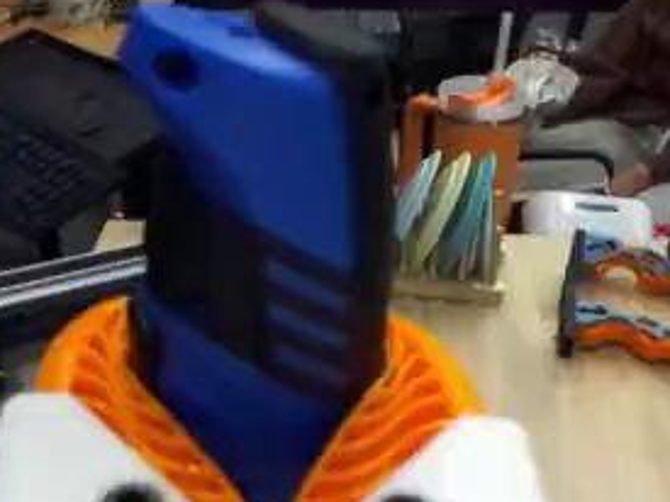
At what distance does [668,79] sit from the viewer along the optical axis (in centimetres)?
165.9

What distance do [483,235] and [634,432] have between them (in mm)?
212

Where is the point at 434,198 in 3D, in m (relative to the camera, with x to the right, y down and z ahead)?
(0.083, -0.044, 0.773)

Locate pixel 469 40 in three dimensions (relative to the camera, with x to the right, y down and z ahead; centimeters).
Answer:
(39.6, -63.4, 275.0)

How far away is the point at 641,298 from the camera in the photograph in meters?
0.807

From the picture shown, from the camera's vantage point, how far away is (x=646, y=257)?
0.795 meters

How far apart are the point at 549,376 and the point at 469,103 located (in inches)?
10.75

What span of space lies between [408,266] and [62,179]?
408 millimetres

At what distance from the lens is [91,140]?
100.9cm

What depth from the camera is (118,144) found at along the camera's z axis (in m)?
1.004

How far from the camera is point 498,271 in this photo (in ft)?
2.667

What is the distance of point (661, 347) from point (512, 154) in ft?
0.699

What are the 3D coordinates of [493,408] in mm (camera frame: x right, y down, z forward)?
(117, 118, 679)

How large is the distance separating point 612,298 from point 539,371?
0.411 feet

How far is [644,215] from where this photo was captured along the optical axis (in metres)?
0.869

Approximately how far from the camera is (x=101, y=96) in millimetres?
1109

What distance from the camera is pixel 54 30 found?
5.826 ft
